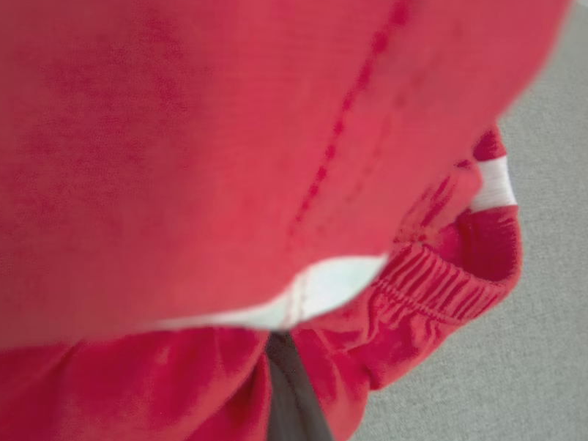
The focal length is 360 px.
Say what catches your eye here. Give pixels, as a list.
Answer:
- red clothing (72,154)

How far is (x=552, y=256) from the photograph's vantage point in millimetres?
211

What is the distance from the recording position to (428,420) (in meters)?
0.150

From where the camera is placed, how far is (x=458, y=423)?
0.156 meters

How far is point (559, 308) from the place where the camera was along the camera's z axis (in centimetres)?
20.4

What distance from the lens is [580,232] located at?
0.744 ft

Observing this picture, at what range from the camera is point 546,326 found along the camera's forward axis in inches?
7.69

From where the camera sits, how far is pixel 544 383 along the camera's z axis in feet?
0.606

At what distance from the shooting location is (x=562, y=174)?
0.757ft
